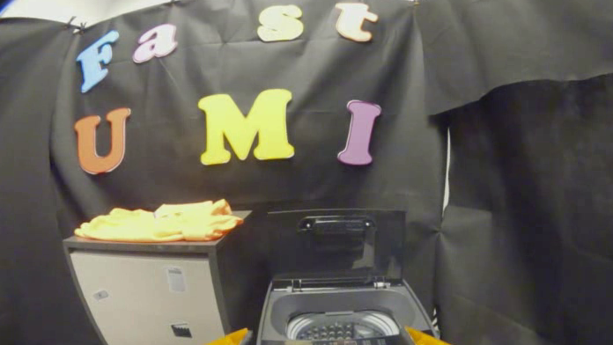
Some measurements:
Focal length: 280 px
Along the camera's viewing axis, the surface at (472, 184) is 88 cm out.
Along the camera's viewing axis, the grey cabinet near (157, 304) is 43 cm out.
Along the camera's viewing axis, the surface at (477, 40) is 65 cm out.
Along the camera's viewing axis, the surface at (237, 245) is 57 cm out.
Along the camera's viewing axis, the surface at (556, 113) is 46 cm out.
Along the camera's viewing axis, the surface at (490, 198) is 78 cm out.
